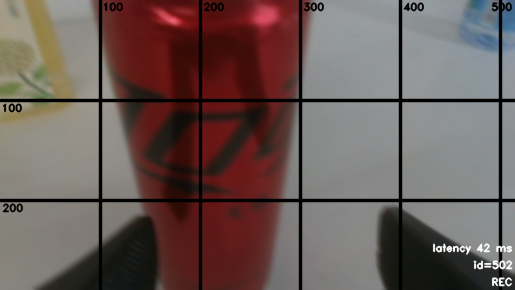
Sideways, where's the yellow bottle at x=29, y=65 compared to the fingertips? 16.1 centimetres to the left
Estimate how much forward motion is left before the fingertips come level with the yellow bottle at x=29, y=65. 15.4 centimetres
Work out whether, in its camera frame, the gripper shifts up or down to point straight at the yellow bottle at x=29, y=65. up
